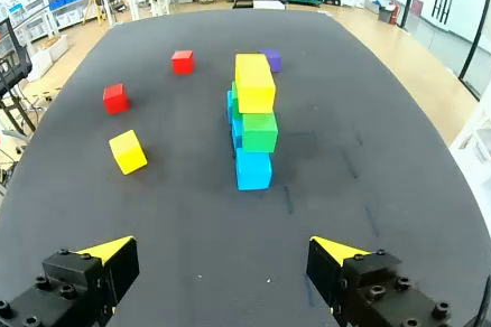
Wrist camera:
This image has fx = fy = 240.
The estimated width of the blue cube at pixel (252, 165) is 0.032 metres.
The depth of the red cube at pixel (116, 99) is 0.296 metres.
Comparing the blue cube at pixel (252, 165) with the purple cube at pixel (272, 54), the nearer to the camera is the blue cube.
